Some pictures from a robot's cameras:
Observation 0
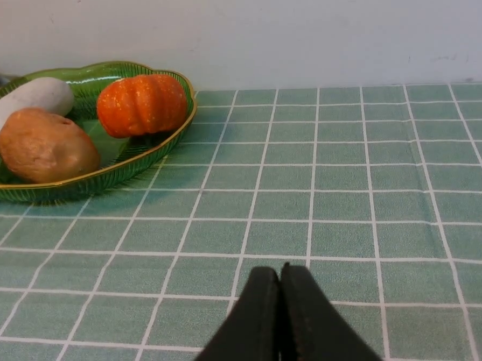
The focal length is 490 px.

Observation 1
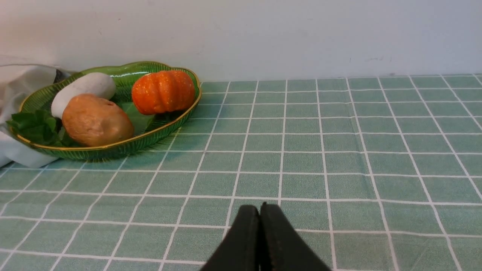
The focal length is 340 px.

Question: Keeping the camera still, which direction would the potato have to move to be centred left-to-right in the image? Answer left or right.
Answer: right

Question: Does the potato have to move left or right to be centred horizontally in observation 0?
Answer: right

